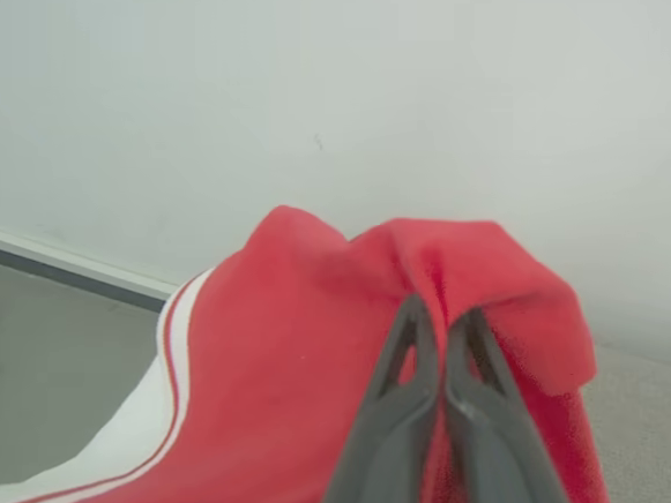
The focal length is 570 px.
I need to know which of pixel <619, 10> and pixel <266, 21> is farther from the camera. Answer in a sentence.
Between pixel <619, 10> and pixel <266, 21>, the greater distance from the camera belongs to pixel <266, 21>.
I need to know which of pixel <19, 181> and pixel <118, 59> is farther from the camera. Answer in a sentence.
Between pixel <19, 181> and pixel <118, 59>, the greater distance from the camera belongs to pixel <19, 181>.
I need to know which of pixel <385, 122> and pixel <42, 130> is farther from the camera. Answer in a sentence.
Between pixel <385, 122> and pixel <42, 130>, the greater distance from the camera belongs to pixel <42, 130>.
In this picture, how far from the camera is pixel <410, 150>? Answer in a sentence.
In this image, the depth of pixel <410, 150> is roughly 20.3 inches.
